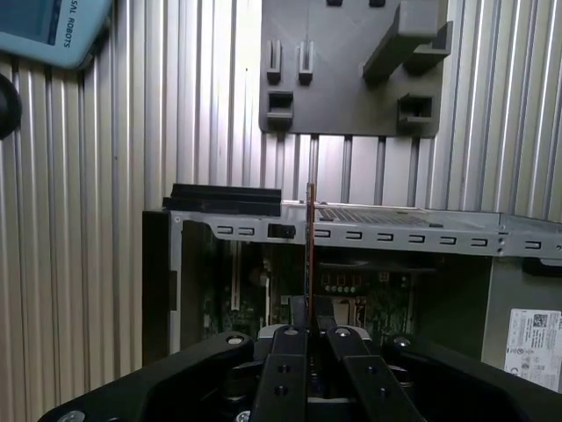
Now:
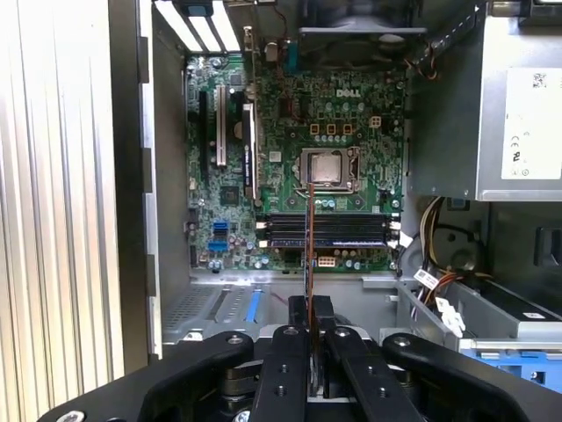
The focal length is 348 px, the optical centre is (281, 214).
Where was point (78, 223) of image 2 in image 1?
[95, 345]
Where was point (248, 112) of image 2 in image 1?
[264, 287]
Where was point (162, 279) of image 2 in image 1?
out of view
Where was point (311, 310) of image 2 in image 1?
on the gripper
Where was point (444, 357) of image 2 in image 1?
on the gripper
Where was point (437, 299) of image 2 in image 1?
out of view
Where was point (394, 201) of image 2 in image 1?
hidden
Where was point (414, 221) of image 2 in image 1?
hidden
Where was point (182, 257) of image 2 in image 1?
hidden
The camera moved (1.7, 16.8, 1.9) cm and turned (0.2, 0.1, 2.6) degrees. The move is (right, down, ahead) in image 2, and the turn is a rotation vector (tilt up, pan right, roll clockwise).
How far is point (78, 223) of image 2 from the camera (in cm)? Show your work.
Match in image 1: (95, 345)
Lens distortion: small
Without the rotation = (95, 345) rotated by (-0.2, -0.1, -2.6) degrees = (100, 355)
Shift in y = 355 - 223 = 132 px
Pixels from centre = 355 - 214 = 141 px
Depth = (focal length · move down - pixels from centre · move ahead) / shift = (348 · 16.8 - 141 · 1.9) / 132 = (5846.4 - 267.9) / 132 = 5578.5 / 132 = 42.3 cm
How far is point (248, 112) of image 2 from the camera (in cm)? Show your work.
Match in image 1: (264, 287)
Lens distortion: small
Without the rotation = (264, 287) rotated by (-0.2, -0.1, -2.6) degrees = (267, 289)
Shift in y = 289 - 112 = 177 px
Pixels from centre = 289 - 214 = 75 px
Depth = (focal length · move down - pixels from centre · move ahead) / shift = (348 · 16.8 - 75 · 1.9) / 177 = (5846.4 - 142.5) / 177 = 5703.9 / 177 = 32.2 cm
